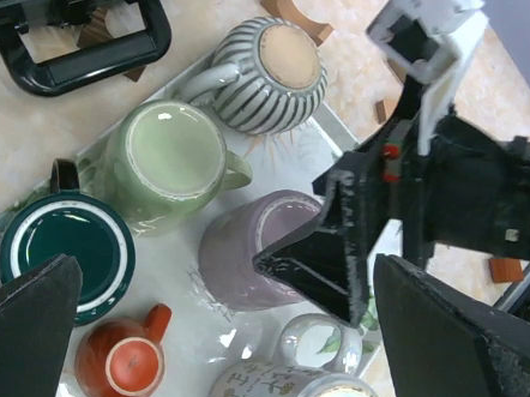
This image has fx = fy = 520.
Working left-to-right across the frame, which of the dark green mug at 68,224 and the purple mug at 252,226 gets handled last, the purple mug at 252,226 or the dark green mug at 68,224?
The purple mug
On which side of the dark green mug at 68,224, right or left as the camera sees it, should a brace go so it doesn't tip when the gripper pushes it sideways?
Left
